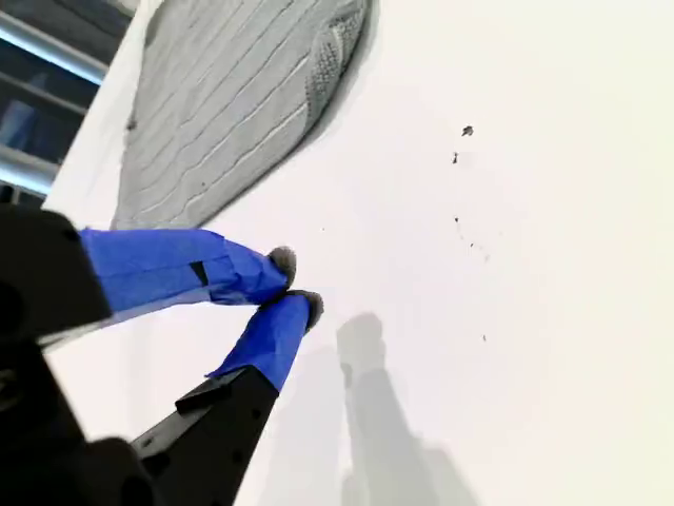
Input: Which one is closer to the lens, the towel at <232, 94> or the surface at <382, 244>, in this image?
Output: The surface at <382, 244>.
Input: The surface at <318, 459> is it farther from camera than the surface at <549, 463>?
Output: Yep.
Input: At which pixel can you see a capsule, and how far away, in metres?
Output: No capsule in view, so I can't say.
